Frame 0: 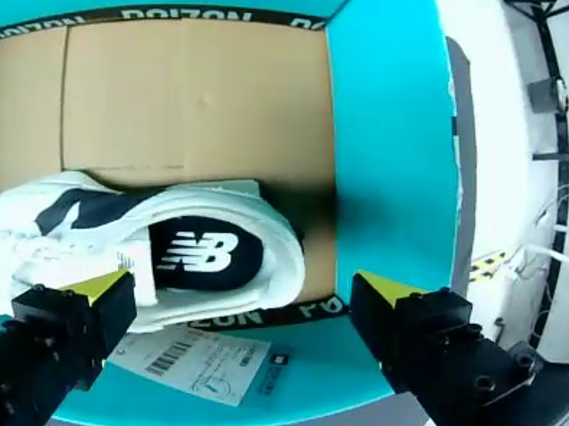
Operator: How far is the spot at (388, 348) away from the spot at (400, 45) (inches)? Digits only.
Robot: 6.8
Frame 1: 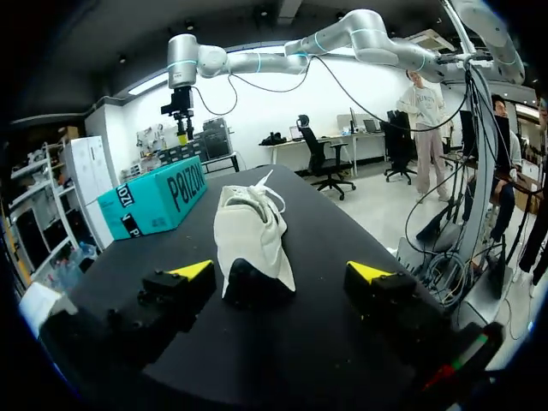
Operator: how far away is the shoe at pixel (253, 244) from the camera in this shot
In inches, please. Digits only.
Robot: 6.9
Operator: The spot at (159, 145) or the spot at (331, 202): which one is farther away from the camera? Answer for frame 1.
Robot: spot at (159, 145)
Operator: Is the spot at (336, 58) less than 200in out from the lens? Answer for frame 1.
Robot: yes
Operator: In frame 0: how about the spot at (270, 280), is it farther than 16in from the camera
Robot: no
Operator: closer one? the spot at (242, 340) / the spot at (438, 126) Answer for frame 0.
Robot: spot at (438, 126)
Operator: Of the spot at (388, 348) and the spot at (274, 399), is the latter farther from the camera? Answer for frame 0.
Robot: yes
